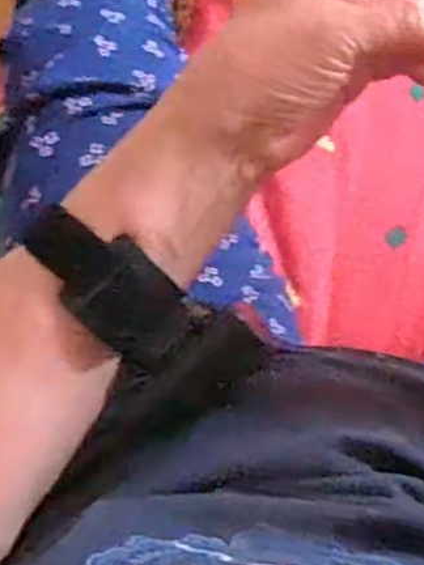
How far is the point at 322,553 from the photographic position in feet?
0.840

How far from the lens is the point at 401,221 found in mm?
602

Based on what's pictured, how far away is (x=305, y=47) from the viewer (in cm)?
28.3

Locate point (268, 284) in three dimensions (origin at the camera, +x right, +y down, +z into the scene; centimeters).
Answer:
(4.1, 0.1, 52.5)

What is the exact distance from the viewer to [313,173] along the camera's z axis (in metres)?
0.635

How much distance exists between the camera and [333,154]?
0.643 metres

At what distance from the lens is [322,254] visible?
60.3 cm

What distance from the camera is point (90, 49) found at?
576 millimetres

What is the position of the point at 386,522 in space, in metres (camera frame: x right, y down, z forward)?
(0.065, 0.088, 0.275)

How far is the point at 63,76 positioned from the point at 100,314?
29.8 centimetres

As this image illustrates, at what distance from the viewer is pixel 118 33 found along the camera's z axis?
0.591 meters

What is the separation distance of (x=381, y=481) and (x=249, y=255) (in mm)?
262

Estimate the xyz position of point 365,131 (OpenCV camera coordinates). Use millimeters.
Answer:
(137, -135, 655)

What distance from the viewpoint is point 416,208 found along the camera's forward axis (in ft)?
1.983
